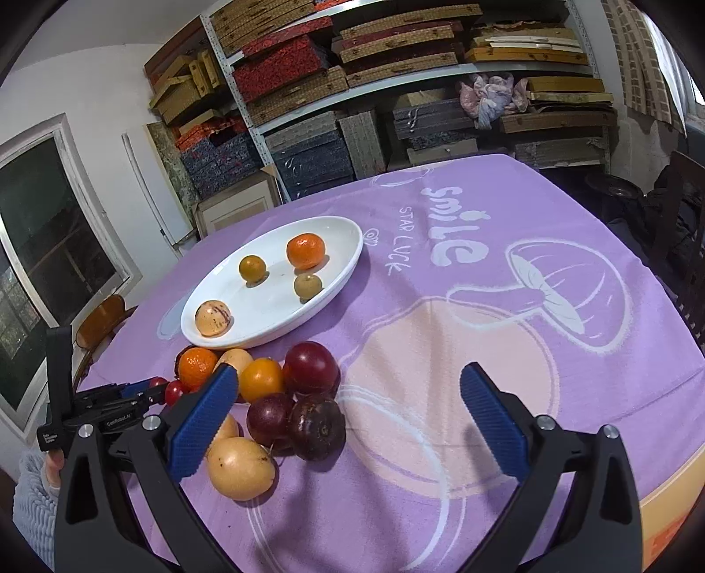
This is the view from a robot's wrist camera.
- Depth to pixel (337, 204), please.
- 0.543 m
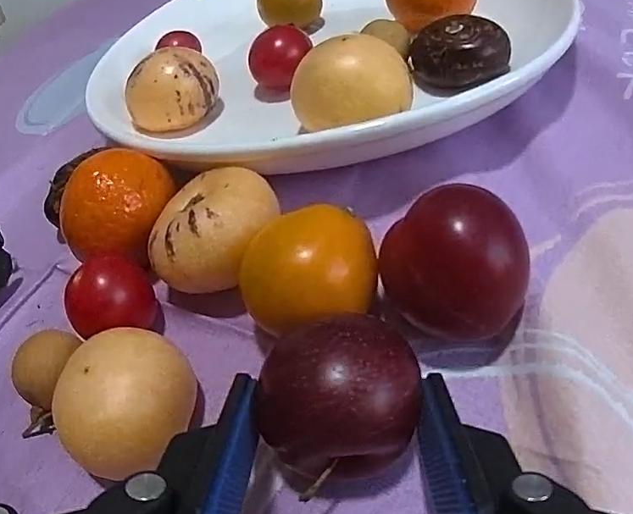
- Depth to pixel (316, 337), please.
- 0.115 m
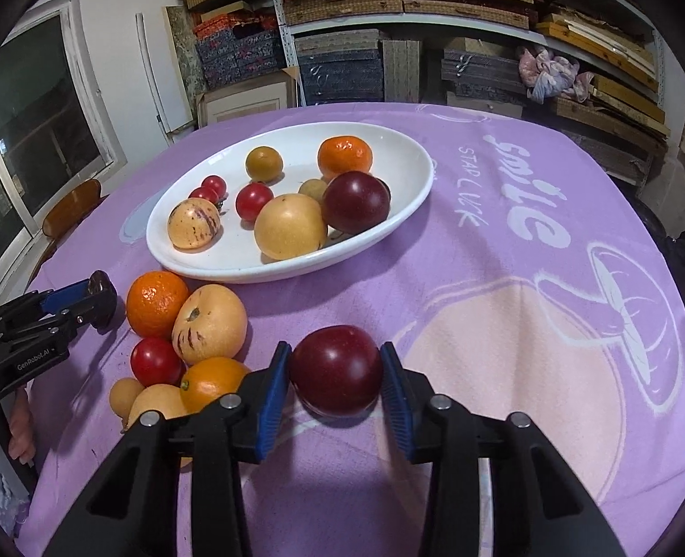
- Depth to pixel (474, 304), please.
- 0.148 m
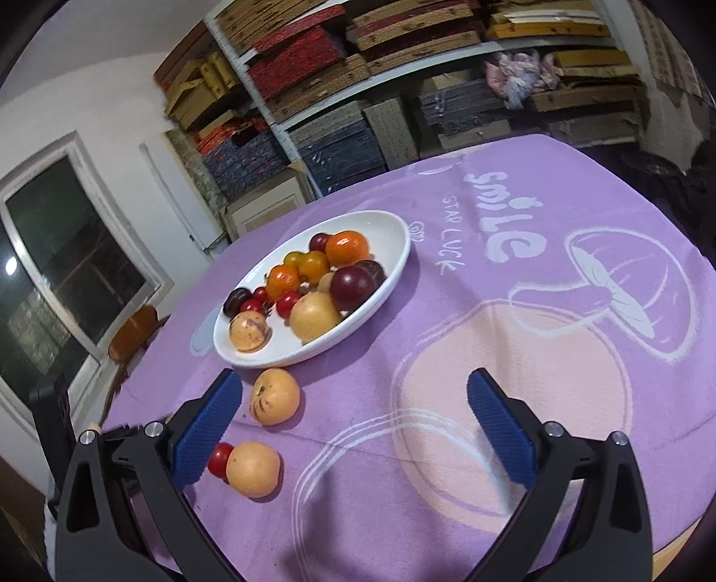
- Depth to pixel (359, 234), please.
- 0.301 m
